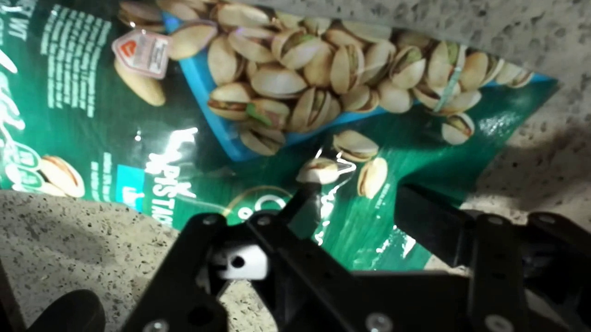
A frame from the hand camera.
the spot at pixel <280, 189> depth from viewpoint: 6.0 inches
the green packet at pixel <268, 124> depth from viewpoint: 5.5 inches
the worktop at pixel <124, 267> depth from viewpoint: 9.2 inches
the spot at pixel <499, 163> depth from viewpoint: 5.8 inches
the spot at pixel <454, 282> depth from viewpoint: 3.7 inches
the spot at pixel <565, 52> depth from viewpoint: 5.0 inches
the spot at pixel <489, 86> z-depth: 5.2 inches
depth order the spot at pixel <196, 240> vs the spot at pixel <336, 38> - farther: The spot at pixel <336, 38>
